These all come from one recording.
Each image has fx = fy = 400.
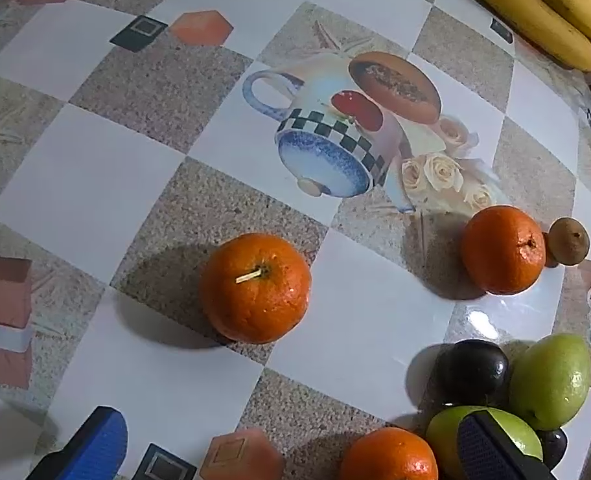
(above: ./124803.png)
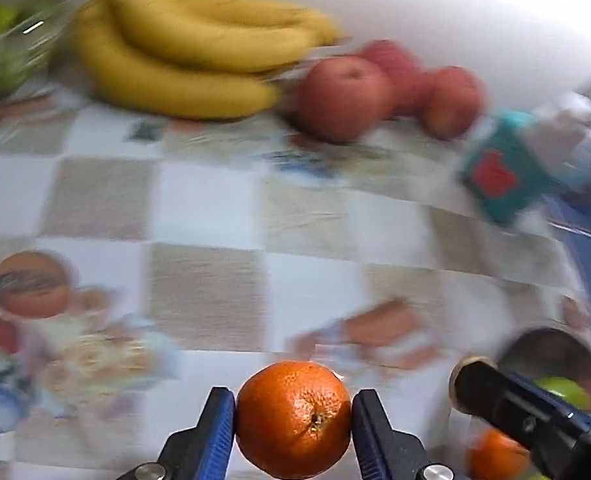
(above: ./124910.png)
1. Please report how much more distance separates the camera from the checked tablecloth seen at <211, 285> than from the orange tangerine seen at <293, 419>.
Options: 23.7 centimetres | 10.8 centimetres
10.8 centimetres
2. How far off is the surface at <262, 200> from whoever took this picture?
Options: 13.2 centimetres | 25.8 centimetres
25.8 centimetres
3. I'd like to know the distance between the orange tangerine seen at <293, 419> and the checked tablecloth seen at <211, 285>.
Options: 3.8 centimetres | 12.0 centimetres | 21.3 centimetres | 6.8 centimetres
12.0 centimetres
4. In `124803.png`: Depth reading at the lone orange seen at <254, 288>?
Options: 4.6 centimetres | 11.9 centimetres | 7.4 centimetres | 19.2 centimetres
11.9 centimetres
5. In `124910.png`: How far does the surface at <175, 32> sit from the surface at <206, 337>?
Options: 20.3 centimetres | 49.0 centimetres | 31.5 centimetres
20.3 centimetres
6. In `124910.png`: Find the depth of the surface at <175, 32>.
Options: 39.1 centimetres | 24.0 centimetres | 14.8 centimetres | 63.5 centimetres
24.0 centimetres
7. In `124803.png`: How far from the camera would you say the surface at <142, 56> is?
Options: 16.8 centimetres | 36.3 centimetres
16.8 centimetres
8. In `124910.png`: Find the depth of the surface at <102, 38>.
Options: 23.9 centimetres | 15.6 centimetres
23.9 centimetres
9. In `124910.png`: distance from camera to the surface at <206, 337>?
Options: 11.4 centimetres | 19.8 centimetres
19.8 centimetres
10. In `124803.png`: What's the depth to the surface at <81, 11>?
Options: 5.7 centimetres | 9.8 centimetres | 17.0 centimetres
17.0 centimetres
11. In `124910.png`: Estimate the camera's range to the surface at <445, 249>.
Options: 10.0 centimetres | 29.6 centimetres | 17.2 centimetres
29.6 centimetres
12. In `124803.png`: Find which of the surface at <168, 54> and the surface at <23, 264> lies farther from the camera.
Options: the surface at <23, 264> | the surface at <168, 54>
the surface at <168, 54>
